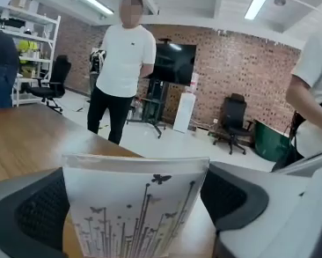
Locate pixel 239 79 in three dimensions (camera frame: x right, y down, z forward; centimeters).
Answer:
(182.8, -102.8, 275.2)

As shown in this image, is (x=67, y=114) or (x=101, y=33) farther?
(x=101, y=33)

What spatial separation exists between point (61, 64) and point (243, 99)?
12.202 feet

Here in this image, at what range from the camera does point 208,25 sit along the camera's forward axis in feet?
8.240

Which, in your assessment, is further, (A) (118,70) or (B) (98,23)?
(B) (98,23)

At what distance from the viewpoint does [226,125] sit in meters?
2.559

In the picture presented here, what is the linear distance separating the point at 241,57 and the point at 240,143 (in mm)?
1977

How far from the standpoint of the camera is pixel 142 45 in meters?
0.913

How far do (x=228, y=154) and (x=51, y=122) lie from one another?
2.713m

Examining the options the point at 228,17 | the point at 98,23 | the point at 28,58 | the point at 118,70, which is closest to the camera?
the point at 118,70

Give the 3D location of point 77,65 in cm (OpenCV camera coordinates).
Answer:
(-287.3, -210.7, 363.4)

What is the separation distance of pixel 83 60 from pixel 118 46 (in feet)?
12.423

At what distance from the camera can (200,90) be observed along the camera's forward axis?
118.99 inches

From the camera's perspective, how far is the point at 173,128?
315.2 cm

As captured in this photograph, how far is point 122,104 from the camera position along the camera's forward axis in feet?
3.749

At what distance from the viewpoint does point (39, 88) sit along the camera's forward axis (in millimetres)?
1659

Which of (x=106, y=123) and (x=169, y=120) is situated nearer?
(x=106, y=123)

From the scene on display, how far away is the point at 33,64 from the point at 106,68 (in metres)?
2.278

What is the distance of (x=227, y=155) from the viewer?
246.9 centimetres

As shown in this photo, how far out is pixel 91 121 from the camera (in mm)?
1239

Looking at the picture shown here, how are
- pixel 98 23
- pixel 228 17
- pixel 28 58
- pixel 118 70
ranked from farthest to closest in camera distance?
pixel 98 23 → pixel 228 17 → pixel 28 58 → pixel 118 70

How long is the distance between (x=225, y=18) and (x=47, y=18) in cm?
392.8

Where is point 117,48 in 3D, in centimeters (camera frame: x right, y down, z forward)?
(-34.1, -65.0, 90.2)
